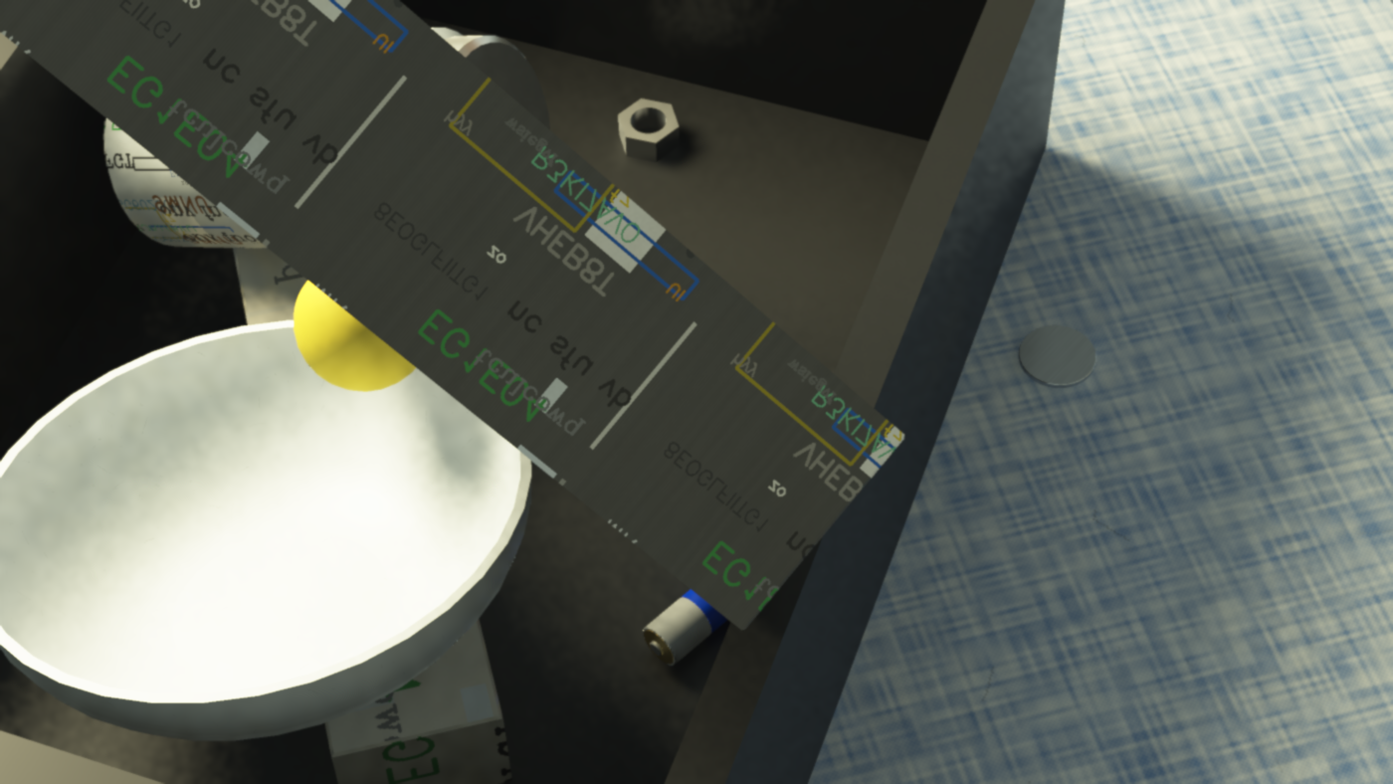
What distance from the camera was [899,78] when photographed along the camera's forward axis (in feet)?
2.917

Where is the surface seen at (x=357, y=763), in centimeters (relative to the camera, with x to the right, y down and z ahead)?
(-9.5, 10.5, 72.4)

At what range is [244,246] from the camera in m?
0.811

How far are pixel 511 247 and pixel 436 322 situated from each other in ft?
0.076

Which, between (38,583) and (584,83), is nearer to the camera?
(38,583)

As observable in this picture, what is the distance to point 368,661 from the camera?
0.654 m

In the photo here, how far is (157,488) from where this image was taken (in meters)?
0.764

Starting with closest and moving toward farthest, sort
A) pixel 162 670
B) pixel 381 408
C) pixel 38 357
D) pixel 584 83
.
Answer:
pixel 162 670 < pixel 381 408 < pixel 38 357 < pixel 584 83

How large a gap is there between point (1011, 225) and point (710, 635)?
0.620 feet

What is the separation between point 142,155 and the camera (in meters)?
0.795

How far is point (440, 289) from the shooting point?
0.553 metres

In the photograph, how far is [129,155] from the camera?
2.617 feet

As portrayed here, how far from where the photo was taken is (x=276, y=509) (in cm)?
76.6

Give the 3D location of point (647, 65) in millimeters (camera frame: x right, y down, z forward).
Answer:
(-18, -118, 929)

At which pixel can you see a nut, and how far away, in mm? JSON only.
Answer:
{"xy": [649, 141], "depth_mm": 897}

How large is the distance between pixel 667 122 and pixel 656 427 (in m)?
0.347

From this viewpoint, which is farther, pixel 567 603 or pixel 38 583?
pixel 567 603

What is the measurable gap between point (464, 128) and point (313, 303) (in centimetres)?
19.0
